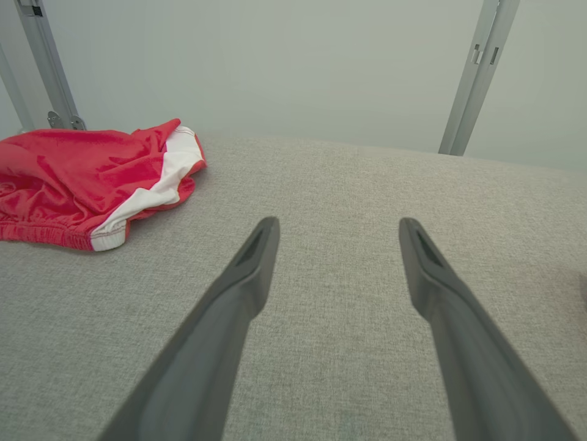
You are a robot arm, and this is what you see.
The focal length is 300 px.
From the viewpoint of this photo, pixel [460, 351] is 0.06 m away.
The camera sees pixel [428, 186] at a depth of 0.33 m.
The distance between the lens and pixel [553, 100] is 0.59 m.
